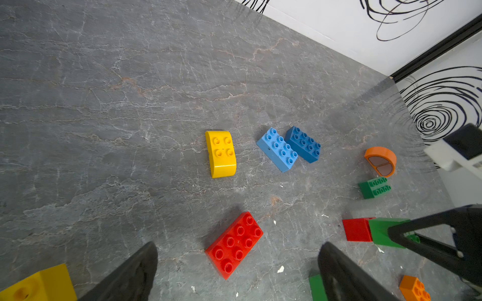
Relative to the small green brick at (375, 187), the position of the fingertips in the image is lower.
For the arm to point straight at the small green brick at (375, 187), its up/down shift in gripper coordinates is 0.12 m down.
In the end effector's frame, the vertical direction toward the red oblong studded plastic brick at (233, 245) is down.
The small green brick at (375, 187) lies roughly 0.36 m from the fingertips.
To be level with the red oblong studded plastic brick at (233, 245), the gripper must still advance 0.06 m.
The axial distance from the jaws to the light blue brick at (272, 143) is 0.18 m.
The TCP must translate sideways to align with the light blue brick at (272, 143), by 0.05 m right.
